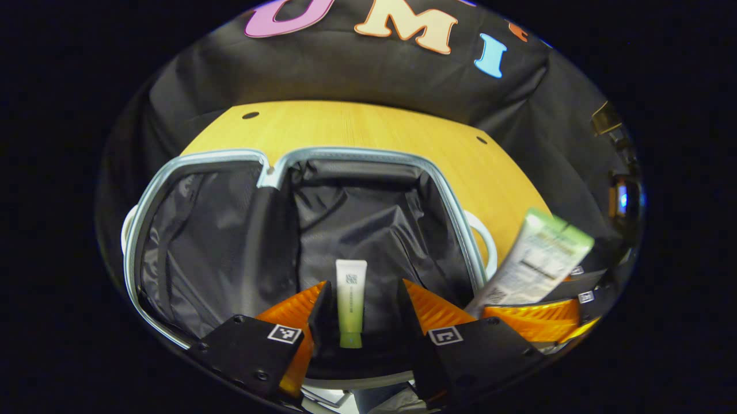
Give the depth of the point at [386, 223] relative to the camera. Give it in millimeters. Approx. 262 mm.
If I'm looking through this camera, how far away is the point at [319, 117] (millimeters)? Approx. 439 mm.
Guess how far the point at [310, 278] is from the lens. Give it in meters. Approx. 0.20 m.
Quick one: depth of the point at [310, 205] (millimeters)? Approx. 253 mm.
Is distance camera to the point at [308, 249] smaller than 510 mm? Yes.
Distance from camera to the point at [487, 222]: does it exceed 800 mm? No.
